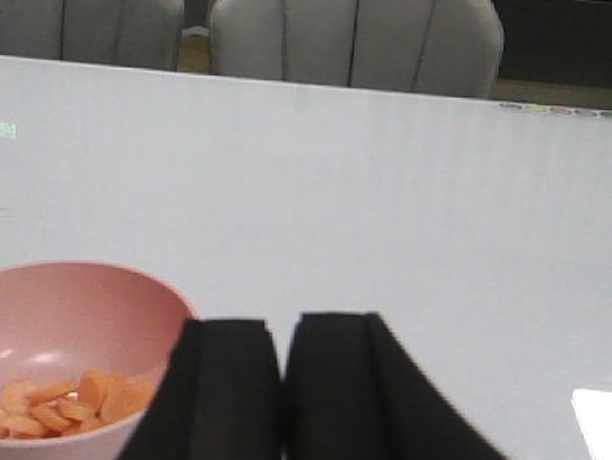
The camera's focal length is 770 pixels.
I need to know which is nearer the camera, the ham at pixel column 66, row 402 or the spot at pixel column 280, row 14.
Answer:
Should be the ham at pixel column 66, row 402.
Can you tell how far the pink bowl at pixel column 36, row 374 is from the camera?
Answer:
Looks like 40.1 cm.
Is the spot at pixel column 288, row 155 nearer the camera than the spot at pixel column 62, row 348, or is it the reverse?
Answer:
The closer one is the spot at pixel column 62, row 348.
